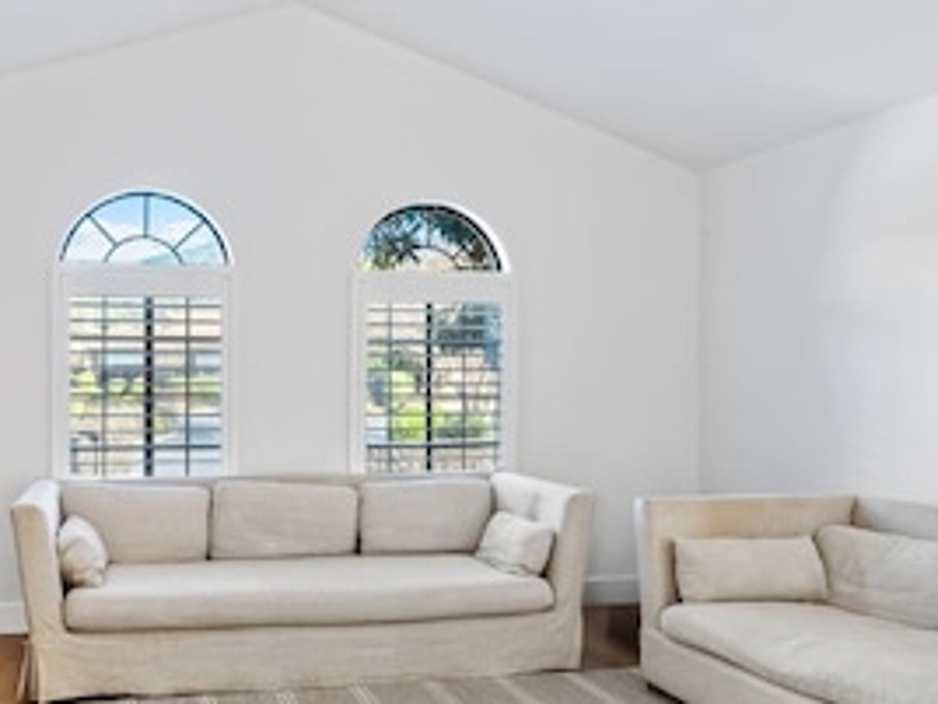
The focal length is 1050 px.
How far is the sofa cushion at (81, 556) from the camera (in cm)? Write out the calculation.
Endpoints: (80, 516), (80, 588)
Actual span: about 27.1 cm
Apparent span = 588 - 516 = 72 px
Depth = focal length * actual span / apparent span = 1050 * 27.1 / 72 = 395.2 cm
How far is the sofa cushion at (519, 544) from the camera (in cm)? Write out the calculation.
Endpoints: (479, 539), (551, 560)
Actual span: about 31.2 cm
Apparent span = sqrt((551 - 479)^2 + (560 - 539)^2) = 75 px
Depth = focal length * actual span / apparent span = 1050 * 31.2 / 75 = 436.8 cm
